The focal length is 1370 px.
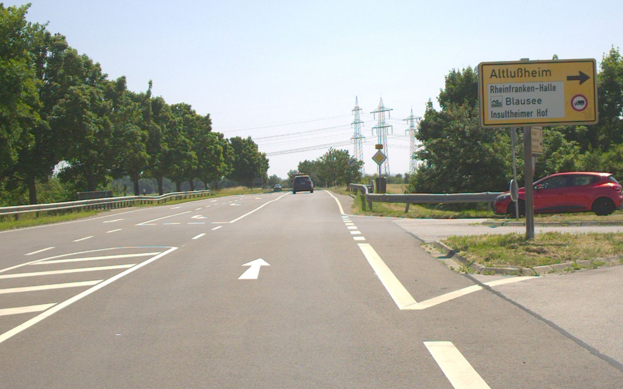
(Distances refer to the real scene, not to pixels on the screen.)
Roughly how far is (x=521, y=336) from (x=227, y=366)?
3296mm

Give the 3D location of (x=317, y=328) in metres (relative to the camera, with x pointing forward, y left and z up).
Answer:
(13.66, -0.06, -1.33)

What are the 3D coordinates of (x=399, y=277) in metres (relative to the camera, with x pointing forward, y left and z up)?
(20.10, -1.29, -1.21)

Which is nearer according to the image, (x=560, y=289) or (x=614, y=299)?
(x=614, y=299)

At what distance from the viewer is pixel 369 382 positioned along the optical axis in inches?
397

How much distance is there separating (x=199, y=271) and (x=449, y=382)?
11.9 m

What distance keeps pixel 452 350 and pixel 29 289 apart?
8175 mm

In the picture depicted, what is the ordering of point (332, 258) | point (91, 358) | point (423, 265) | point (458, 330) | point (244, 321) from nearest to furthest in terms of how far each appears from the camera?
point (91, 358) → point (458, 330) → point (244, 321) → point (423, 265) → point (332, 258)

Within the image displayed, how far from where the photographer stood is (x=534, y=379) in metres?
10.2

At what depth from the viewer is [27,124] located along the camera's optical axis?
49282 mm

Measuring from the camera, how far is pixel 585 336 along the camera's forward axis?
42.0ft

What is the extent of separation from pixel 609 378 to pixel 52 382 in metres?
4.15

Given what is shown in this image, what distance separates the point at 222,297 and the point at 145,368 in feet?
20.2

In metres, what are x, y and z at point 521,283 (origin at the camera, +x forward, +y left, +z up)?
(18.96, -2.90, -1.23)

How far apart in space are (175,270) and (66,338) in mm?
9146

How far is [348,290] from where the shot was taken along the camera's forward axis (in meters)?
18.0

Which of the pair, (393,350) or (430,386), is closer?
(430,386)

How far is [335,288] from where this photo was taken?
18344 millimetres

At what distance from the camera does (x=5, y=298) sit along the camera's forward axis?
16.9m

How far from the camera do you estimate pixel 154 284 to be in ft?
62.7

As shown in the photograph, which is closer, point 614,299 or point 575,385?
point 575,385

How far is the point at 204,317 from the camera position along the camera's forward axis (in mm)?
14704

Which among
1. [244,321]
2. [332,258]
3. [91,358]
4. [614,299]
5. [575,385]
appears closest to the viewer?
[575,385]
